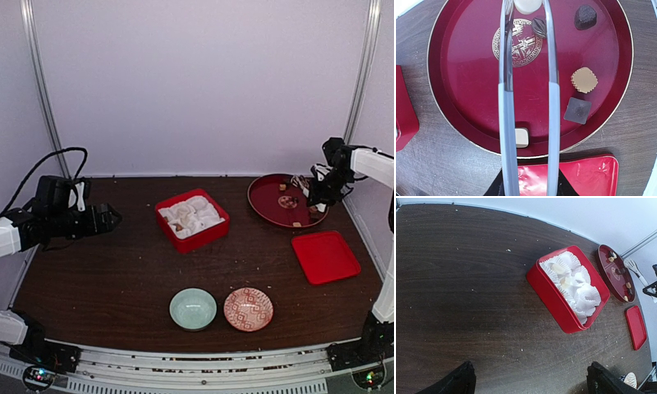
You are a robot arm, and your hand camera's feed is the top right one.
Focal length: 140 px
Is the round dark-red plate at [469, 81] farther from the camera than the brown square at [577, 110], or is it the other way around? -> The round dark-red plate
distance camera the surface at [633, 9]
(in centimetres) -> About 14.2 centimetres
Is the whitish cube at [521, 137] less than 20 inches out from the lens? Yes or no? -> Yes
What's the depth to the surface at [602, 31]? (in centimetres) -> About 15.4 centimetres
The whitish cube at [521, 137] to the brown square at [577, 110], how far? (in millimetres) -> About 79 millimetres
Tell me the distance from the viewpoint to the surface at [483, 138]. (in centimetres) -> About 18.8 centimetres
